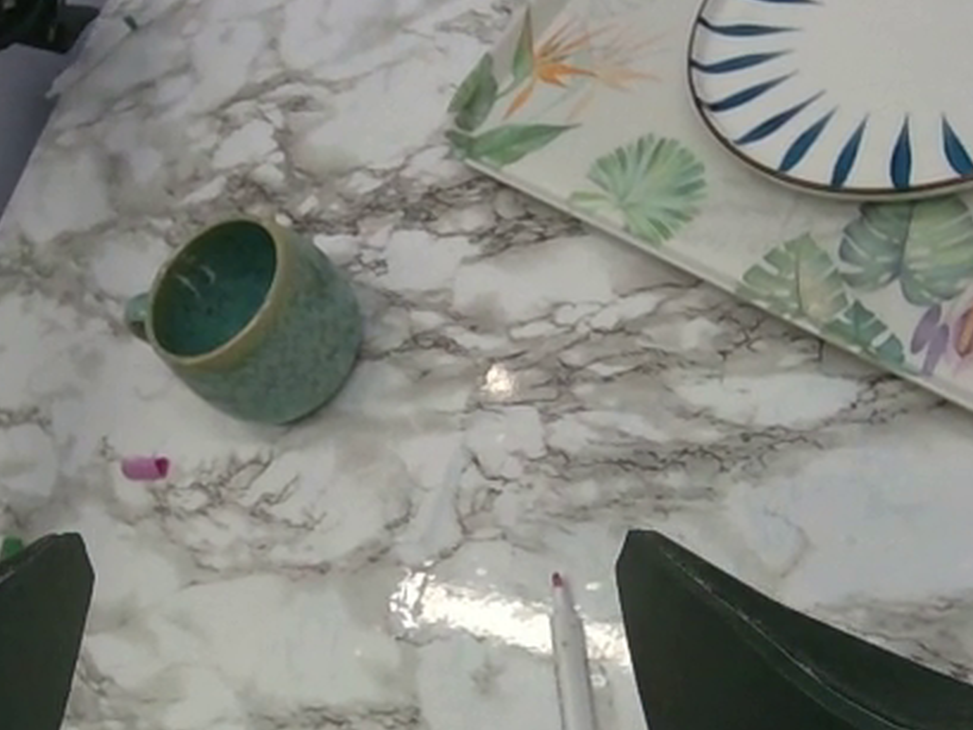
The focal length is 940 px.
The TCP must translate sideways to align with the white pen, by 8.6 centimetres right.
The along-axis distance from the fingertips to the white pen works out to 9.6 centimetres.
